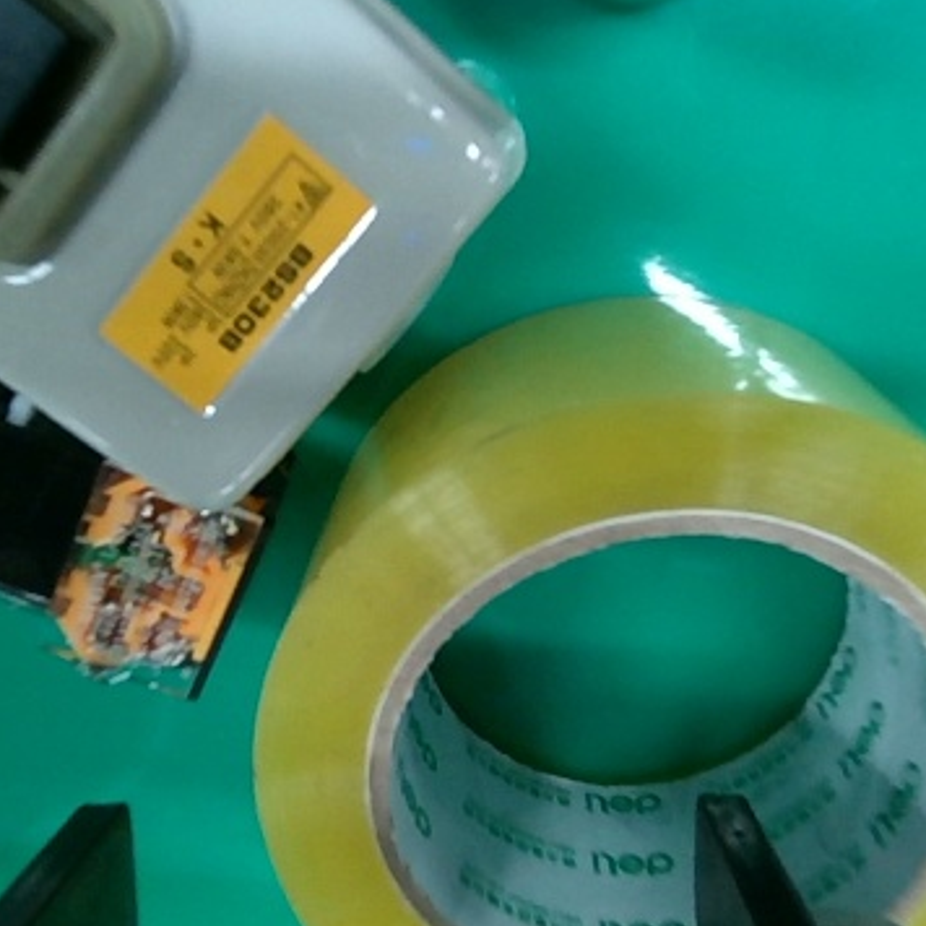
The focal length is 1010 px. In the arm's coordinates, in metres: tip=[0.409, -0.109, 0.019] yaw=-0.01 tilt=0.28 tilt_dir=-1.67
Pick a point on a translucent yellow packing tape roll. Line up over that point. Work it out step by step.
Translucent yellow packing tape roll: pixel (505, 901)
Where the gripper would land: (418, 824)
Gap right in the image ≈ 0.014 m
Gap up in the image ≈ -0.007 m
Image right, in the arm's axes = (cos(yaw), sin(yaw)) = (cos(-0.01), sin(-0.01)) = (1.000, -0.010)
Image up, in the arm's axes = (-sin(yaw), cos(yaw)) = (0.010, 1.000)
Move = gap right · image right + gap up · image up = 0.014 · (1.000, -0.010) + (-0.007) · (0.010, 1.000) = (0.014, -0.007) m
New position = tip + move = (0.409, -0.109) + (0.014, -0.007) = (0.423, -0.116) m
Distance to move = √(0.014² + (-0.007)²) = 0.016 m
Lined up before the move (within 0.02 m)? 0.016 < 0.02, so yes
